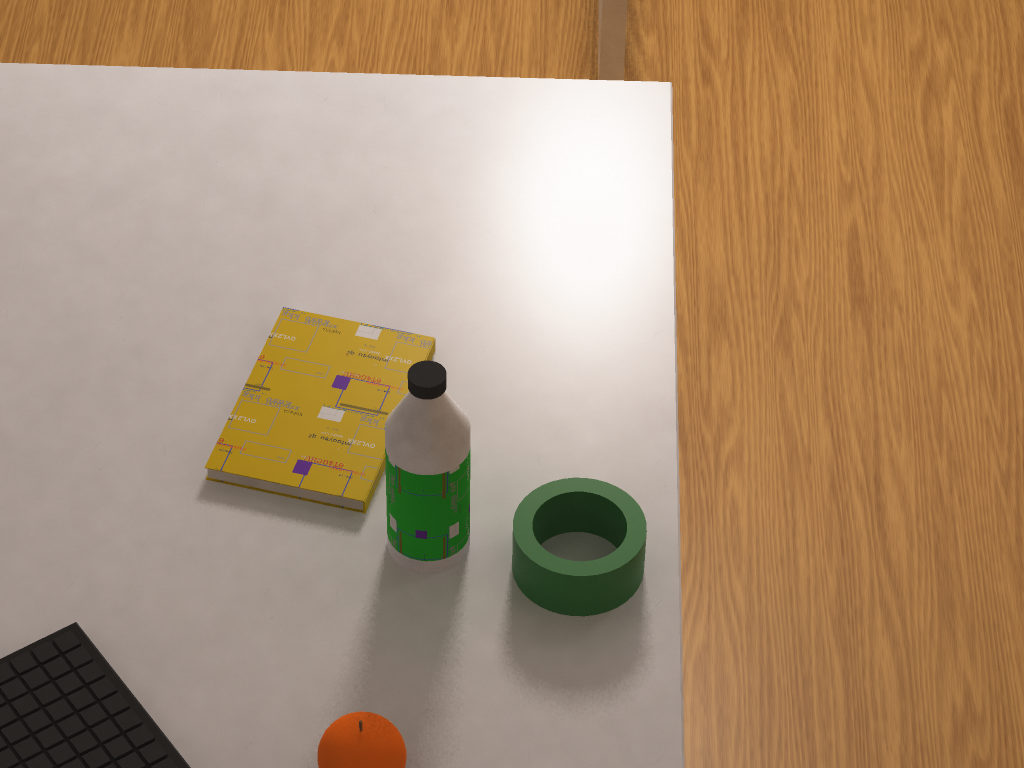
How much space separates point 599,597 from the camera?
2.283 metres

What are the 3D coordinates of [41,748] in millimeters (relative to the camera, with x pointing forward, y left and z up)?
(2175, 355, -275)

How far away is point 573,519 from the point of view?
235.0cm

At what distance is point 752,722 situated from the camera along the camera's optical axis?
3063 mm

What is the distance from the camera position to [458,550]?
2.322m

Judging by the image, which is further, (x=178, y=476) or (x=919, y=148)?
(x=919, y=148)

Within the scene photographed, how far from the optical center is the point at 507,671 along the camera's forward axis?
2.253m

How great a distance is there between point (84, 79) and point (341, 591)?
710 mm

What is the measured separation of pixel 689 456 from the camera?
334.4cm

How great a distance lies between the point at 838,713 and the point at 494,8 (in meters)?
1.291

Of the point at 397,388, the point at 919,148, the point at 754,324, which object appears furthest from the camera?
the point at 919,148

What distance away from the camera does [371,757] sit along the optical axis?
2121mm

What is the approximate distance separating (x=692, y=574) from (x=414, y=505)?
0.988 m

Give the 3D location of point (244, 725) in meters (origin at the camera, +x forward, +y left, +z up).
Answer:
(2.211, 0.205, -0.262)

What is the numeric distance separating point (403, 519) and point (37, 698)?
31.9 cm

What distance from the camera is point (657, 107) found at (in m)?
2.758

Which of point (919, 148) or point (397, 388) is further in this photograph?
point (919, 148)

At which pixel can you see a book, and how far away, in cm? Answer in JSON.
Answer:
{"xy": [318, 410], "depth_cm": 243.6}
